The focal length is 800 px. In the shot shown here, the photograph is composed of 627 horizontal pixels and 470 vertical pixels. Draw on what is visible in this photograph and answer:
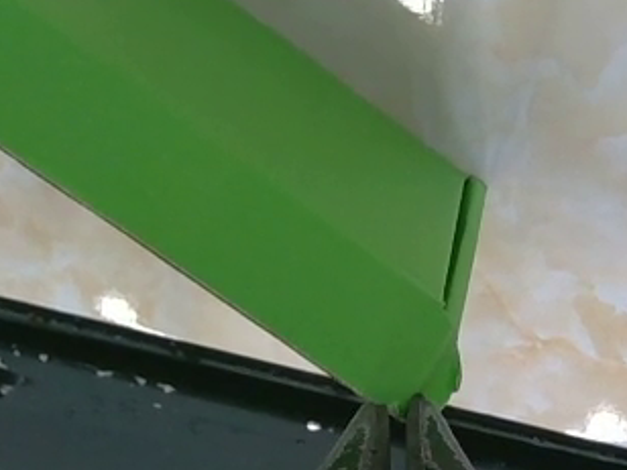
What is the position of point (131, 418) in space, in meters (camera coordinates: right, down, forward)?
(-0.066, 0.067, 0.296)

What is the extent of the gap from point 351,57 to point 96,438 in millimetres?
175

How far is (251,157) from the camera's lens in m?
0.15

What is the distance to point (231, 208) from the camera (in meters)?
0.14

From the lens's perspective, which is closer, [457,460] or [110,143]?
[457,460]

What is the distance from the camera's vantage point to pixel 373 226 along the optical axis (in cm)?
16.0

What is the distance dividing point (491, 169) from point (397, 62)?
0.04 meters

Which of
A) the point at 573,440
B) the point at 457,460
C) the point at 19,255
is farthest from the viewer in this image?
the point at 19,255

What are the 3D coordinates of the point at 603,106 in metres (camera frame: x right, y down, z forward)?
(0.076, -0.034, 0.205)

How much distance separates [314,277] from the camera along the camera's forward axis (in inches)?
5.71

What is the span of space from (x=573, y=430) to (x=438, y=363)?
0.418ft

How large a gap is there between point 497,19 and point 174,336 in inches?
5.91

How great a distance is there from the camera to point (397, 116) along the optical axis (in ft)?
0.73

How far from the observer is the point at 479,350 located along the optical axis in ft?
0.81

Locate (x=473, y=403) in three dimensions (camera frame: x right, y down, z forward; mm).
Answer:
(53, 56, 257)

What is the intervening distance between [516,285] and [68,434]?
7.04 inches

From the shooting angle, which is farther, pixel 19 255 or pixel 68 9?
pixel 19 255

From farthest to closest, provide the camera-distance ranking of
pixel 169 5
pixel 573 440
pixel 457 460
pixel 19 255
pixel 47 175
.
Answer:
pixel 19 255
pixel 573 440
pixel 169 5
pixel 47 175
pixel 457 460

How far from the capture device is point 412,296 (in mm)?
148

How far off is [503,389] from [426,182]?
3.51 inches

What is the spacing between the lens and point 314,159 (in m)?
0.17

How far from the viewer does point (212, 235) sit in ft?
0.47

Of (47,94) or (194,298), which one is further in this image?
(194,298)
